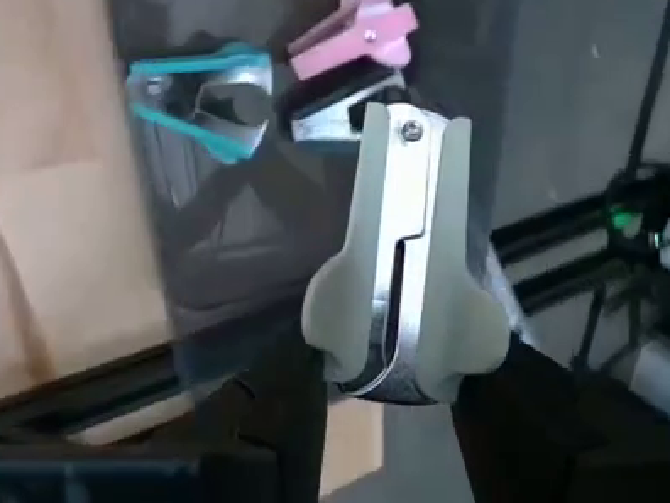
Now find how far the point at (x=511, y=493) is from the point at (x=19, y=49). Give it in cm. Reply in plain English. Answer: Straight-line distance, the point at (x=19, y=49) to the point at (x=511, y=493): 22.4 cm.
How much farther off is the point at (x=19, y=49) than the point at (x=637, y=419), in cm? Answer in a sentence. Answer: Behind the point at (x=637, y=419), at a greater camera distance, sits the point at (x=19, y=49), by 14.2 cm.
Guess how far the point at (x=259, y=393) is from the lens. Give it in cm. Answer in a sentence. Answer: The point at (x=259, y=393) is at a depth of 7.1 cm.
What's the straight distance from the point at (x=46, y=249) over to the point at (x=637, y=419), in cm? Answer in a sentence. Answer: A string stretched from the point at (x=46, y=249) to the point at (x=637, y=419) would measure 24.9 cm.
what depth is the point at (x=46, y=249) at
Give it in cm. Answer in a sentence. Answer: From the lens, the point at (x=46, y=249) is about 24.8 cm away.
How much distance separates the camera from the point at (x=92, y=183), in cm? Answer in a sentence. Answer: The distance from the camera to the point at (x=92, y=183) is 24.3 cm.
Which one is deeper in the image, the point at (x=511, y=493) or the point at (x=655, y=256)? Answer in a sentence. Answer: Of the point at (x=655, y=256) and the point at (x=511, y=493), the one with the larger depth is the point at (x=655, y=256).
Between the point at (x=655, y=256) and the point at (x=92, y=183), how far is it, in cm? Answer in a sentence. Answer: The straight-line distance between the point at (x=92, y=183) and the point at (x=655, y=256) is 43.9 cm.
